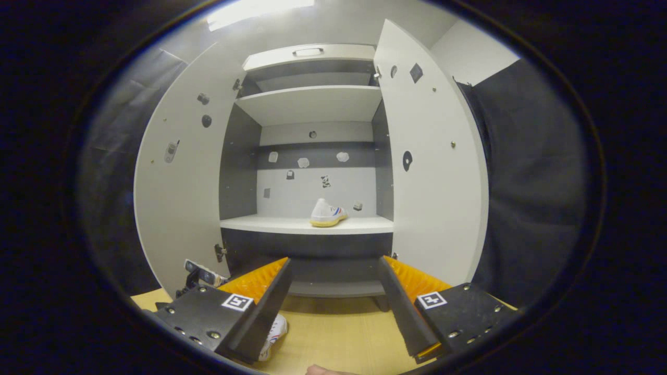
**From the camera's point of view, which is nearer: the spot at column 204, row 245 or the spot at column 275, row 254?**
the spot at column 204, row 245

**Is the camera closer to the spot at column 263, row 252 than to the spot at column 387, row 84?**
nope

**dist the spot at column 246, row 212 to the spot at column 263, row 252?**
about 8.5 in

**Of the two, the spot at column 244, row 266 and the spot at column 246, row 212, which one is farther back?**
the spot at column 246, row 212

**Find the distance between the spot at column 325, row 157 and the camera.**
about 26.2 in

